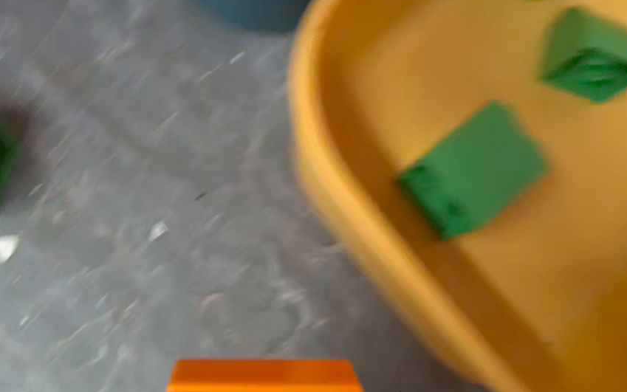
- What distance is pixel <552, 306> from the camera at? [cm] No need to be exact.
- The depth is 22 centimetres.
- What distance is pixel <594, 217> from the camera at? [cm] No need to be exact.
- The depth is 24 centimetres.
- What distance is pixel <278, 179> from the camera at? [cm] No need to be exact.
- The depth is 21 centimetres.
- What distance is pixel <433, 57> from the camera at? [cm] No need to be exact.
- The depth is 24 centimetres.
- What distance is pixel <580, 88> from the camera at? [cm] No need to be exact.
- The depth is 24 centimetres.
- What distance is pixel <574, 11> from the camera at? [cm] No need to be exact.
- The depth is 23 centimetres.
